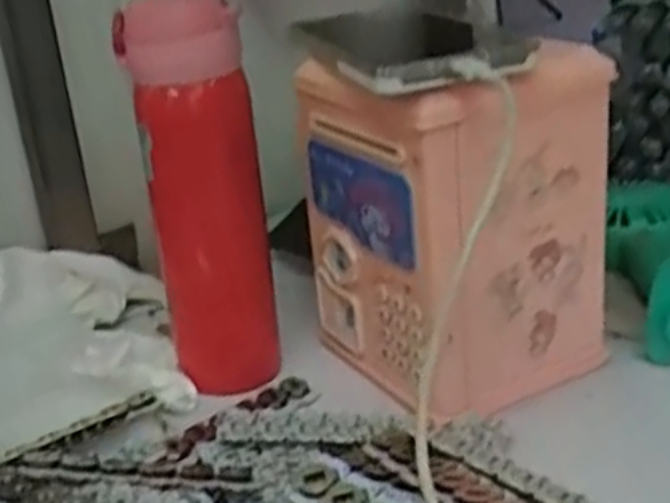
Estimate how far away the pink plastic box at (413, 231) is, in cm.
52.8
